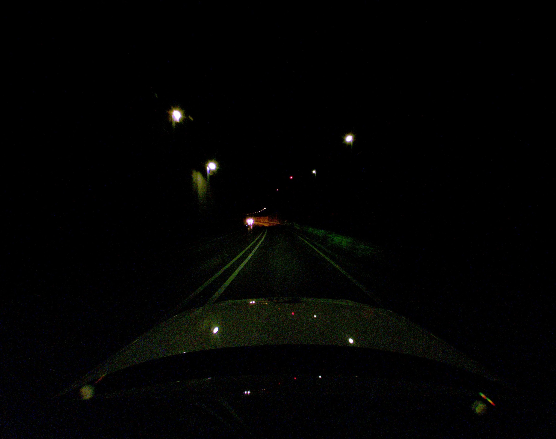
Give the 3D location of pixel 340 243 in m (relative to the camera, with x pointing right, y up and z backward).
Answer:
(2.56, -1.10, -9.11)

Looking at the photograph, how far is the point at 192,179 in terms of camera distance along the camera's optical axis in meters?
17.2

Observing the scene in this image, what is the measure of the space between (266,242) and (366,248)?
26.6 feet

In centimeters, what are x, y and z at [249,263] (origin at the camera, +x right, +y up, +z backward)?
(-107, -149, -686)

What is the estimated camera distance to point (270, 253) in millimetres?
9196

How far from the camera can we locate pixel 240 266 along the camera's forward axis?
6.61 m

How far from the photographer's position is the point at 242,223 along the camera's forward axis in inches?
1753

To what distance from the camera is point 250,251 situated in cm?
962

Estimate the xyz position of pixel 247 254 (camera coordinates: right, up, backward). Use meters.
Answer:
(-1.45, -1.51, -8.77)

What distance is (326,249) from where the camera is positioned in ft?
31.4

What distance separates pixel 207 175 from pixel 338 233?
52.9ft

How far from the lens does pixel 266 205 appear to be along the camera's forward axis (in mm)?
54908

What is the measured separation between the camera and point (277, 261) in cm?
733

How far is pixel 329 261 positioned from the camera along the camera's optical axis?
7.35 m
